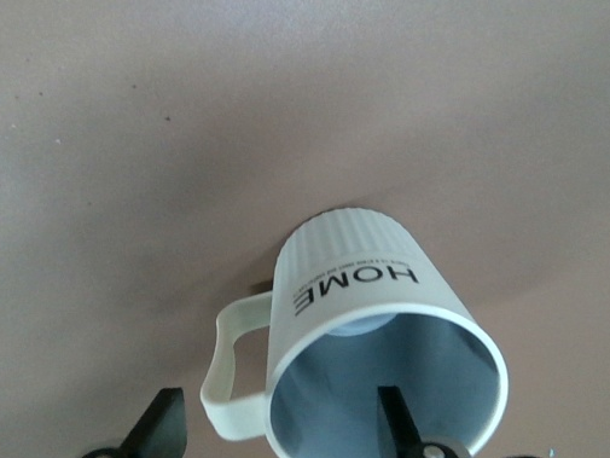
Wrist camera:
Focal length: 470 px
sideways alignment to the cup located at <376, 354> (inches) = right by 1.7
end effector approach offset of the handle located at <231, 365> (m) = 0.046
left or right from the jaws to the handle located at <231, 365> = left
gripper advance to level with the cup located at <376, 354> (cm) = 6.7
